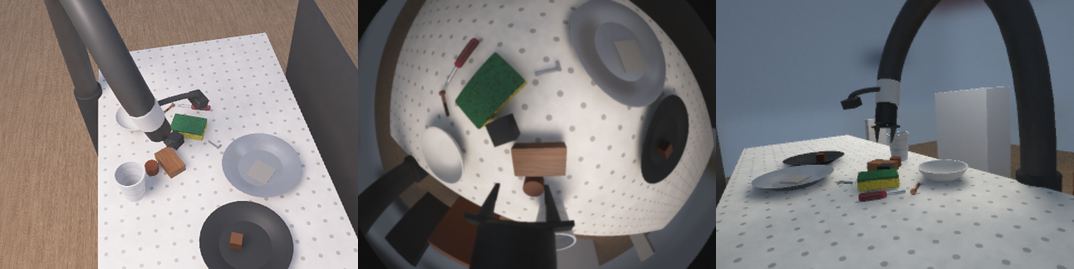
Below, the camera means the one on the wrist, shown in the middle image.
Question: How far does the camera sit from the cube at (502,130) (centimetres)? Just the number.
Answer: 16.1

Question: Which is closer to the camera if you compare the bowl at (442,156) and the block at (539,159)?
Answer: block

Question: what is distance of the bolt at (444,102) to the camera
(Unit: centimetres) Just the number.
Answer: 18.1

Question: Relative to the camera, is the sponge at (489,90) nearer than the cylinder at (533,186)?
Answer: Yes

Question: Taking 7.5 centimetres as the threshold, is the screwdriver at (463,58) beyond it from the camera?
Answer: Yes

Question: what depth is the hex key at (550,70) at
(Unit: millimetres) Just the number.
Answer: 163

